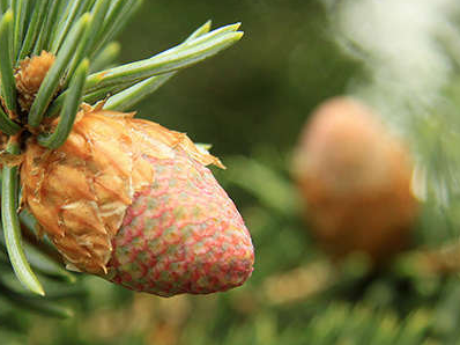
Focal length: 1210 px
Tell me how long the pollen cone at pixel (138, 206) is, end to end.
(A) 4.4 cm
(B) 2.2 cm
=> (B) 2.2 cm
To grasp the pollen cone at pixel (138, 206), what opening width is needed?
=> 1.4 cm
